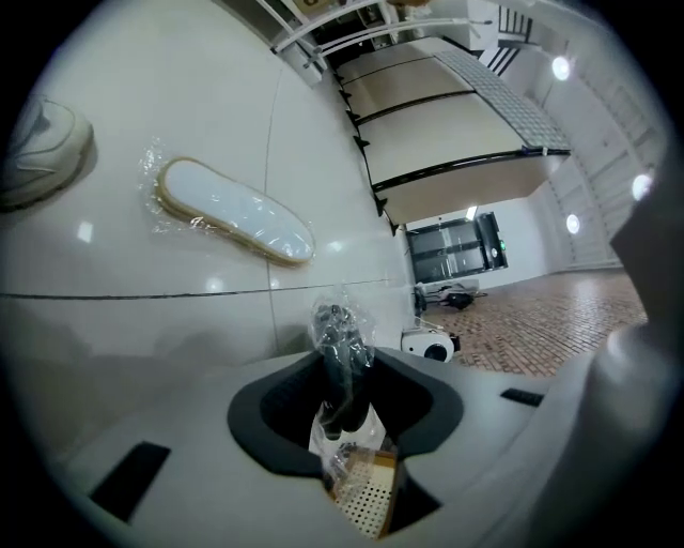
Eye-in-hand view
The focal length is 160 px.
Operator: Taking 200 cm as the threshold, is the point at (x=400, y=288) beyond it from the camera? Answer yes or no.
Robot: no
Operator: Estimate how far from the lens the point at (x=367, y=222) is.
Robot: 89.7 cm
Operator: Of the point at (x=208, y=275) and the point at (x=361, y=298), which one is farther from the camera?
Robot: the point at (x=361, y=298)
